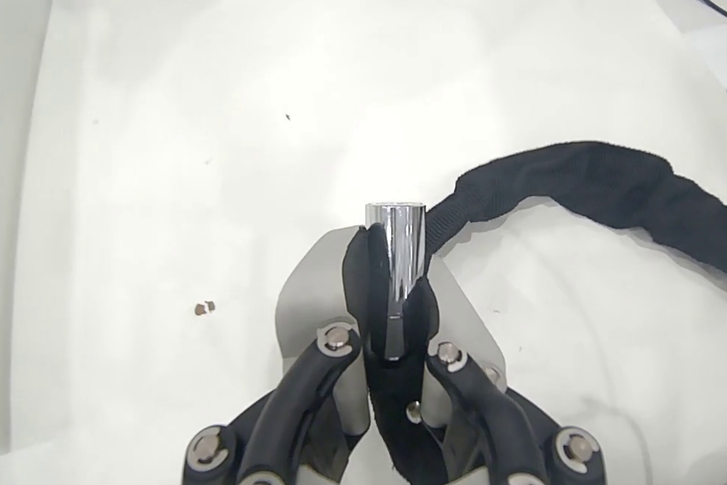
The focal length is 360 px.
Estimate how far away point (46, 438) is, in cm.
14.3
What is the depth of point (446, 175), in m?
0.173
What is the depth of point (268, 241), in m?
0.166
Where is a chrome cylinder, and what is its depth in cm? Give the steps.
Location: (397, 227)
Opposite edges: (395, 203), (397, 359)
Apparent size = √((397 - 395)² + (359 - 203)²) = 156 px
Real size ≈ 4.9 cm
Depth = focal length · real size / apparent size = 360 · 4.9 / 156 = 11.3 cm
